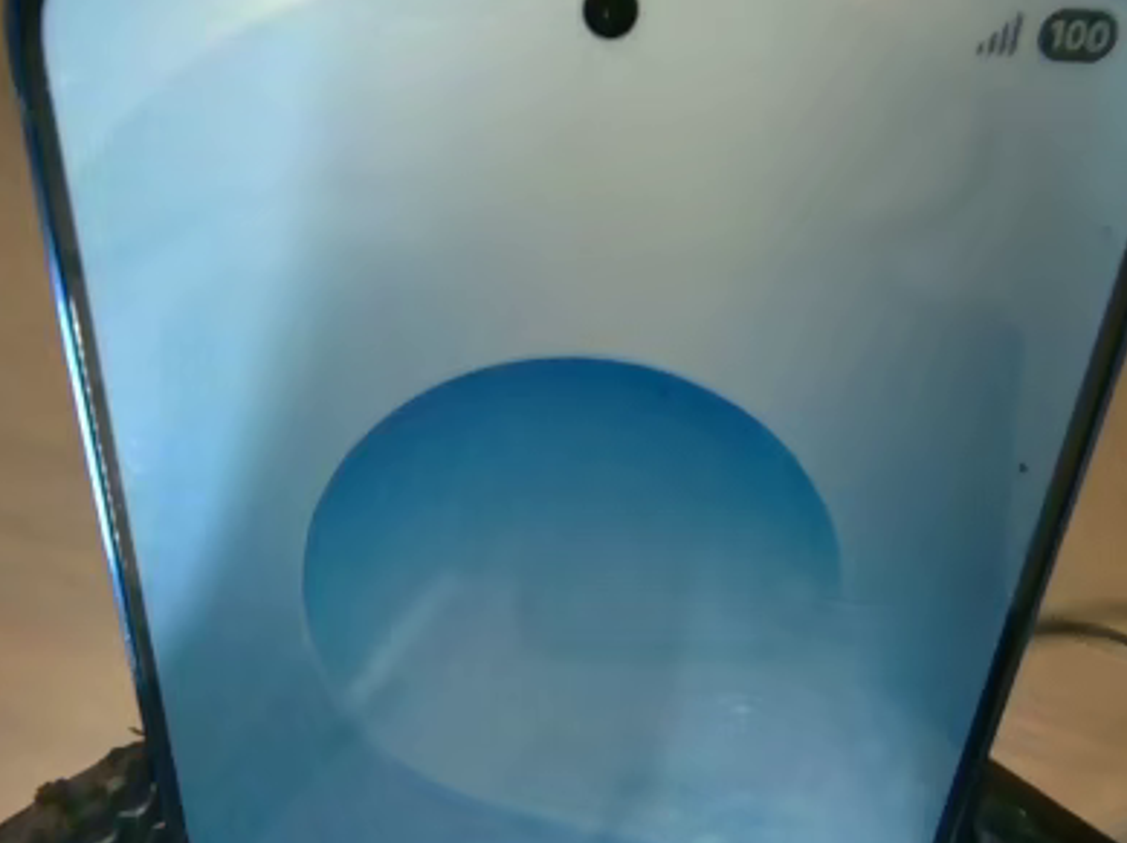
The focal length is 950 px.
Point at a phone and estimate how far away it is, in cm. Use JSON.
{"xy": [606, 262], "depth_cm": 6.5}
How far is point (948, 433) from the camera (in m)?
0.07
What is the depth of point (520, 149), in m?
0.06
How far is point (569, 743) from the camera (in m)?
0.08
